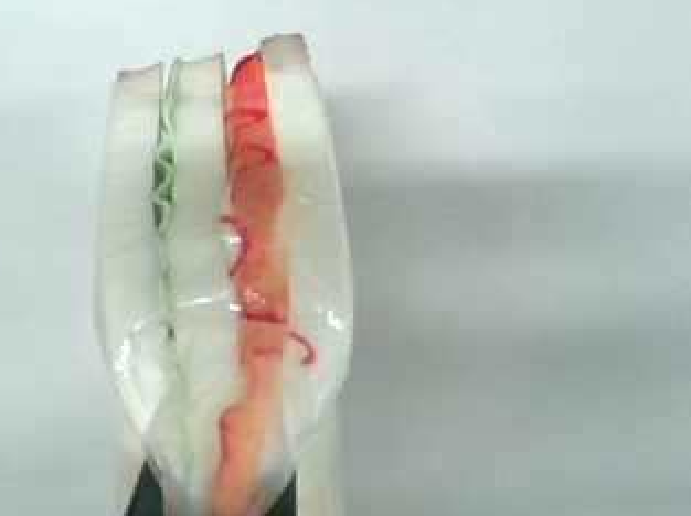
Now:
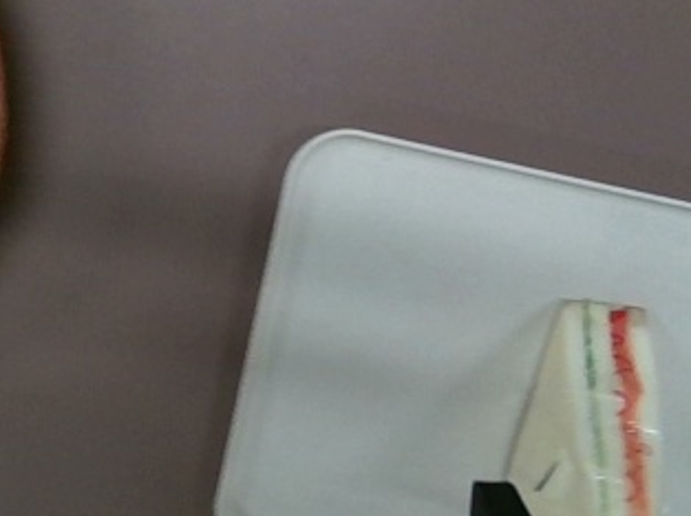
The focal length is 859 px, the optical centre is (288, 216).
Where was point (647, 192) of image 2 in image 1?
out of view
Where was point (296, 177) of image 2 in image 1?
out of view
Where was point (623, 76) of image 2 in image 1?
out of view
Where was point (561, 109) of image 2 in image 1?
out of view
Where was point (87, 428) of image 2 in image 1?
out of view
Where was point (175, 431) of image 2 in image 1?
out of view
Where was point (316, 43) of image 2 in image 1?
out of view
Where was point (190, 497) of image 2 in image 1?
out of view
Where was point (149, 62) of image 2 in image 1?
out of view
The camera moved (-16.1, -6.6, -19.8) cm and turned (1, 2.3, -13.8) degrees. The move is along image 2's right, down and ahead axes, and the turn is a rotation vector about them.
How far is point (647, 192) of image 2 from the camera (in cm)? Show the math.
Same point in image 1: out of view, so can't triangulate
Estimated depth ~ 48.2 cm
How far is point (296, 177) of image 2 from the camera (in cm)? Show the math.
Same point in image 1: out of view, so can't triangulate
Estimated depth ~ 47.6 cm
